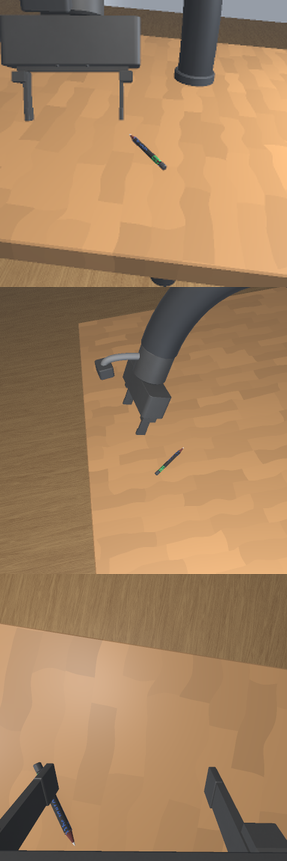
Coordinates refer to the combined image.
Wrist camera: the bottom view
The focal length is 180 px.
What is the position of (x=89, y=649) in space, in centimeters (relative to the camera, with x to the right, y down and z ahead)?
(-6.2, -8.0, 22.0)

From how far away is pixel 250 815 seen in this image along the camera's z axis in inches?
7.78

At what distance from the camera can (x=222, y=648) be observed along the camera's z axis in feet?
2.877

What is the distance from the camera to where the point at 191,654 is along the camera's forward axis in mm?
210

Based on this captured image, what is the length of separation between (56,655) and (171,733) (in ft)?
0.533

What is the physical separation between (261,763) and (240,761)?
0.91 inches

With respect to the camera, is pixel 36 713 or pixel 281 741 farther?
pixel 36 713

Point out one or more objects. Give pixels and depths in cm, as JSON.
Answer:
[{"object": "pen", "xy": [59, 811], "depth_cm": 20.8}]

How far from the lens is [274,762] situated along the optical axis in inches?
7.78

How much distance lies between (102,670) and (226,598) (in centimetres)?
97.0

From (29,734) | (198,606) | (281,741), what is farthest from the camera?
(198,606)

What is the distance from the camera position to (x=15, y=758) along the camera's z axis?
0.222 meters

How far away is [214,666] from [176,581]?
0.939 m

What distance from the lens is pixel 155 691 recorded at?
21.2cm

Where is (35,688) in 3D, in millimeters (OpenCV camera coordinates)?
(-125, -34, 223)

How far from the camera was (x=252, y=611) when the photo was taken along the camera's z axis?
2.861 feet

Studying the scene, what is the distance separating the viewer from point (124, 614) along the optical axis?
0.923 m

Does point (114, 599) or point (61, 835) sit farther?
point (114, 599)
